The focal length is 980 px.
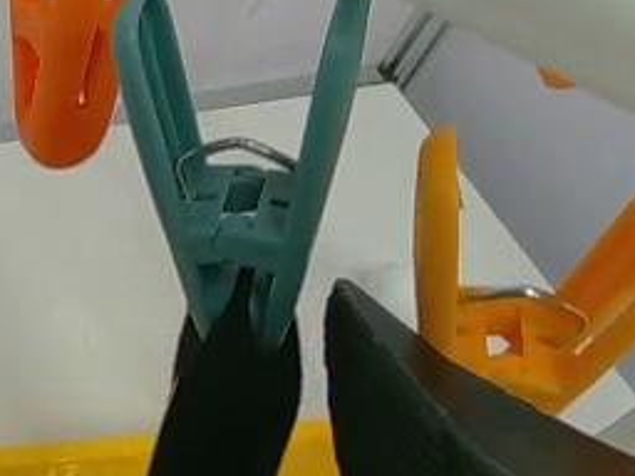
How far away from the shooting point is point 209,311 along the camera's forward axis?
0.14 m

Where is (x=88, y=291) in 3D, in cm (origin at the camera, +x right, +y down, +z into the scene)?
(-15.2, 3.6, 63.4)

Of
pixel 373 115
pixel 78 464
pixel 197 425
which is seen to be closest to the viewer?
pixel 197 425

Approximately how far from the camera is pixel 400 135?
89.0cm

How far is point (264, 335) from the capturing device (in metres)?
0.14

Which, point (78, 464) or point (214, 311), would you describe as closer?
point (214, 311)

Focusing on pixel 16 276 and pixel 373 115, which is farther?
pixel 373 115

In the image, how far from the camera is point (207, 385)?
0.463ft

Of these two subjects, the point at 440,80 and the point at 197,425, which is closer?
the point at 197,425

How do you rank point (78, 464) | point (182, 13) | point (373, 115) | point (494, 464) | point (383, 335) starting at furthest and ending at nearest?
point (373, 115) > point (182, 13) > point (78, 464) > point (383, 335) > point (494, 464)

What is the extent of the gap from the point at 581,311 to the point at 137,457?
426 mm

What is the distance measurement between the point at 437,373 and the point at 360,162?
0.74 metres

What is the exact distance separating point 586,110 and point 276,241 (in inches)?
30.28

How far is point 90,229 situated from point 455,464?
1.982 feet

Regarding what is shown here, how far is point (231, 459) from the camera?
149 mm

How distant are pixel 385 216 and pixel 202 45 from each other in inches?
8.02

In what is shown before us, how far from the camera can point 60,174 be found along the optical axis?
68.2 centimetres

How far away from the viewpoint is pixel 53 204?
0.66m

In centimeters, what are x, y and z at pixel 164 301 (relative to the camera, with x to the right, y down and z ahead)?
(-10.5, 4.3, 65.9)

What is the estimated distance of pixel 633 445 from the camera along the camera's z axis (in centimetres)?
61.0

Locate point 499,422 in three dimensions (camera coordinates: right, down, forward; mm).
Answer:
(17, 17, 98)

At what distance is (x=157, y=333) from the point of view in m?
0.64

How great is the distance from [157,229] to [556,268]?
1.273ft
